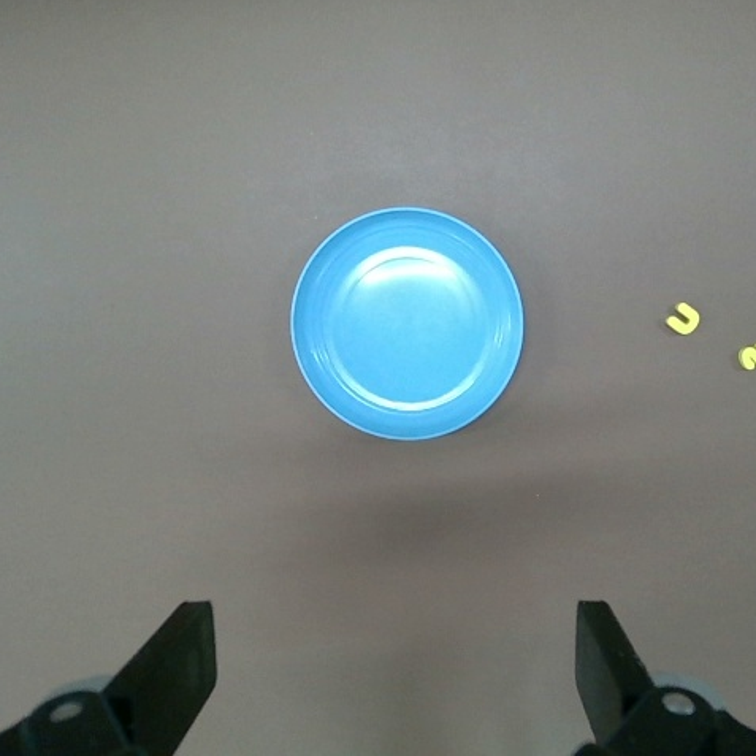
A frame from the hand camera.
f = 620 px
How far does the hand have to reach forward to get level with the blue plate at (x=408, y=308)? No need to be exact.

Approx. 38 cm.

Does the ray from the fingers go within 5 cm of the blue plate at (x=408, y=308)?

no

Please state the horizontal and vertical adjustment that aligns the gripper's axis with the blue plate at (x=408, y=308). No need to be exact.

Left 1 cm / up 9 cm.

